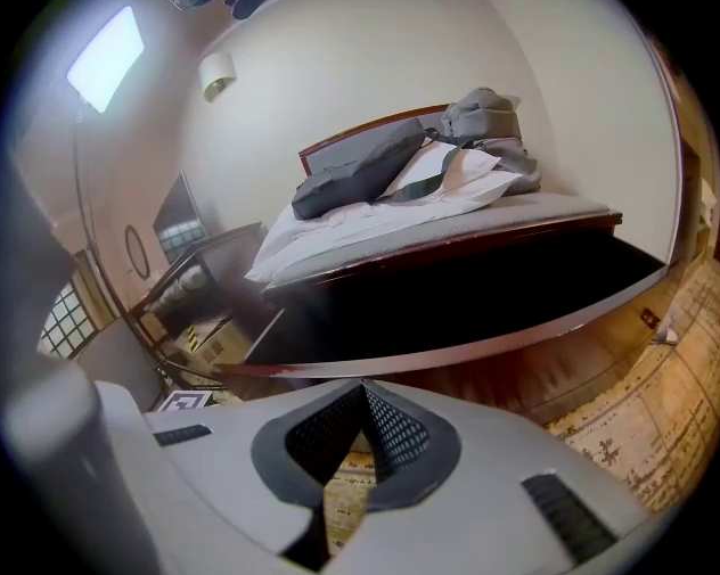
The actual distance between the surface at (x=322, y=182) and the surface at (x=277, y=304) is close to 0.340 m.
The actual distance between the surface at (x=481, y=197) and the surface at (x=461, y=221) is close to 0.087 m.
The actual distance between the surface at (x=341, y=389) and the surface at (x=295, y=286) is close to 0.288 m.
